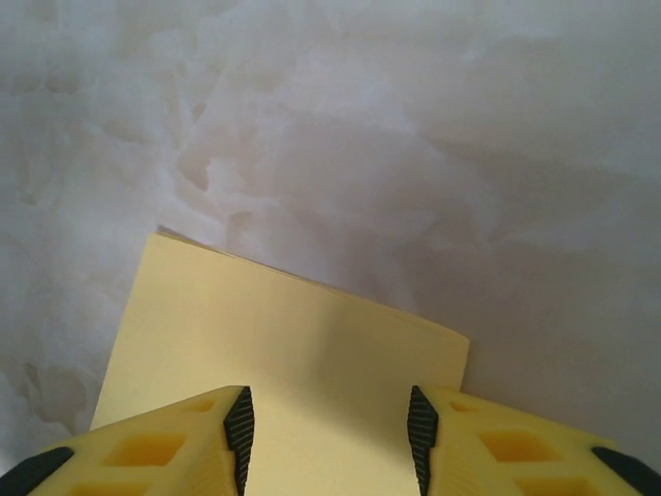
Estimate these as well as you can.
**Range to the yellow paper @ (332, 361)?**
4.0 in.

